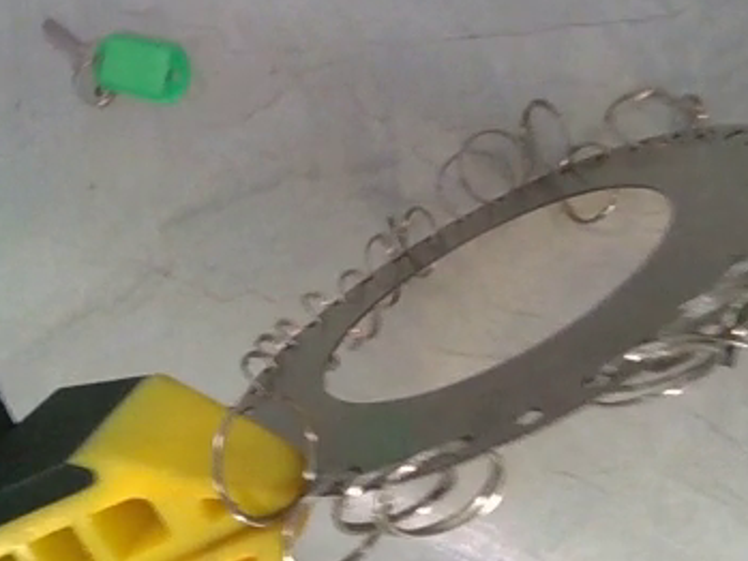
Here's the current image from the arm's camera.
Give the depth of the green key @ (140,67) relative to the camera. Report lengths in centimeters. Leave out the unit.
32.6
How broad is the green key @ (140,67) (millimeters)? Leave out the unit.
23
